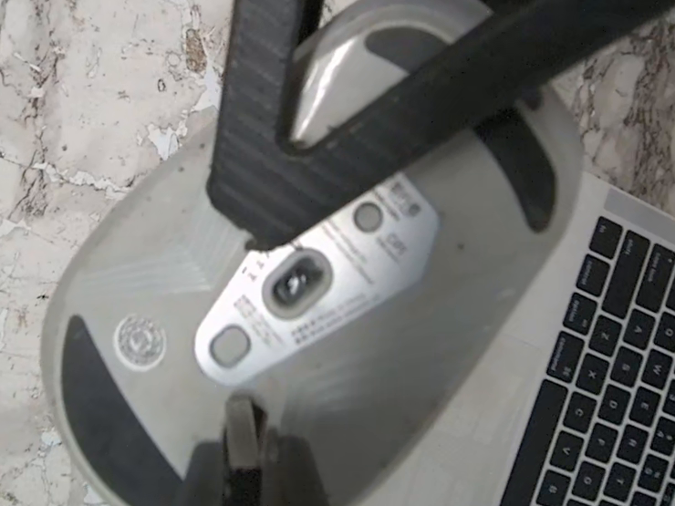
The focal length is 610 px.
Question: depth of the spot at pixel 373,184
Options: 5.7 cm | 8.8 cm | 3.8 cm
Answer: 8.8 cm

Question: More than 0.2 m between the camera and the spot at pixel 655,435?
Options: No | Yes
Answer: Yes

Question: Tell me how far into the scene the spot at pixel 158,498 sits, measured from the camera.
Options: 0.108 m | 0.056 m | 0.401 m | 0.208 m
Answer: 0.108 m

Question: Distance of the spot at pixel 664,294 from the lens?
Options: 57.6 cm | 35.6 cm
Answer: 35.6 cm

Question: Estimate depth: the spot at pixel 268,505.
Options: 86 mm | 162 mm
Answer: 86 mm

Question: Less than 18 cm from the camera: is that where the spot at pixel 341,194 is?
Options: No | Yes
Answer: Yes

